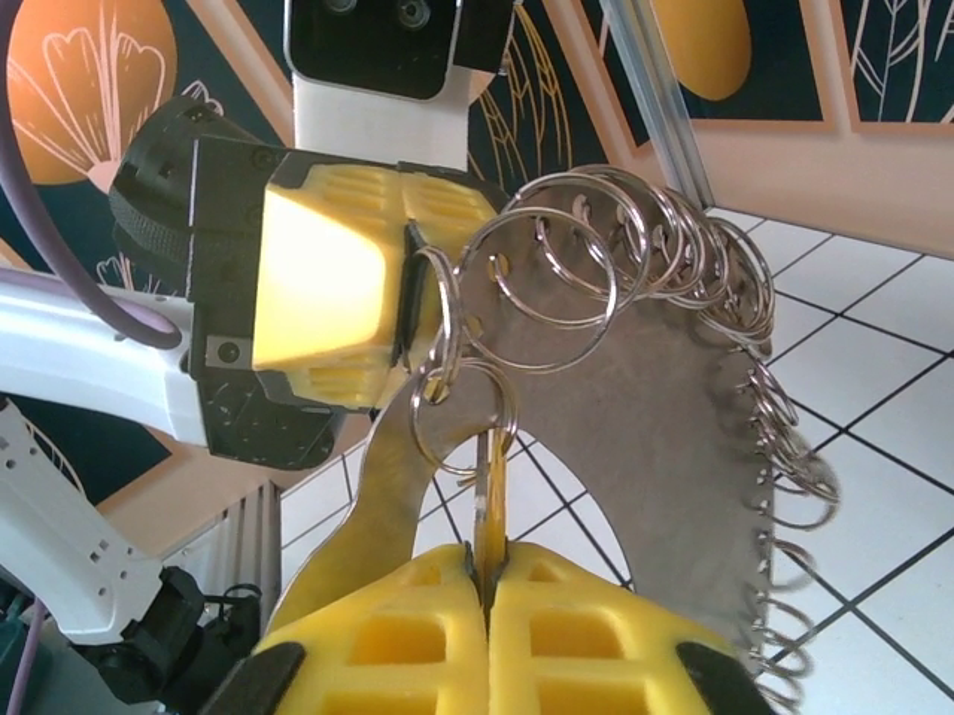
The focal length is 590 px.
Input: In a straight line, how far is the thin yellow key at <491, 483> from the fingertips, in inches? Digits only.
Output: 0.7
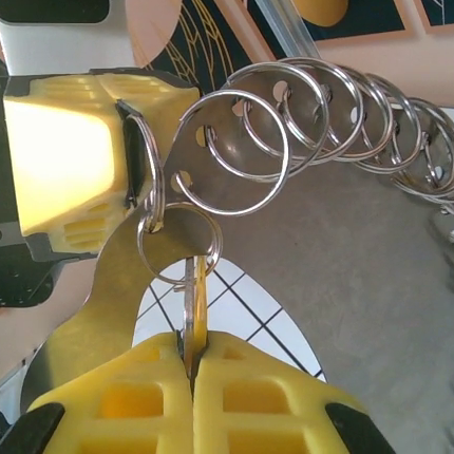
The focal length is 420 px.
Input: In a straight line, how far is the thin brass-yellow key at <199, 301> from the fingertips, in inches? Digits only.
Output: 0.6
